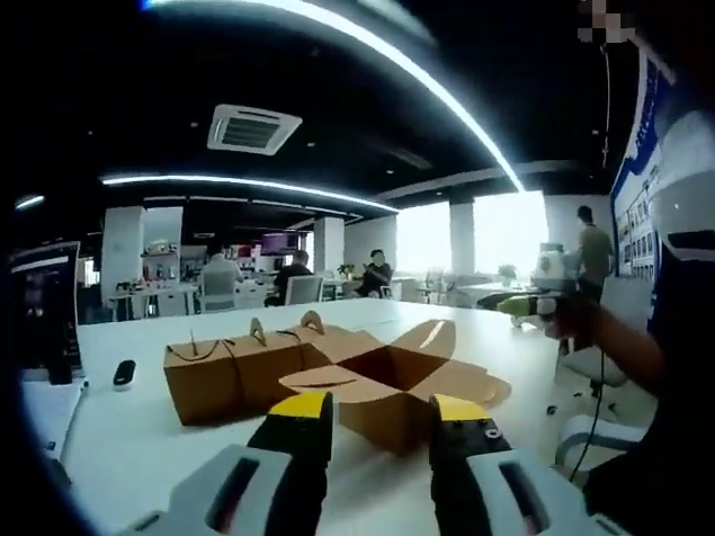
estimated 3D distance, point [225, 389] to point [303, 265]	8 feet.
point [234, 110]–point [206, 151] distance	4 feet.
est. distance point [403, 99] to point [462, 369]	9 feet.
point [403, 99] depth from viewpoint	7 feet.
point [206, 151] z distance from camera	8 feet.
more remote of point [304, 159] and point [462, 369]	Point [304, 159].
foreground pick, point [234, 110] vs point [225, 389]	Point [225, 389].
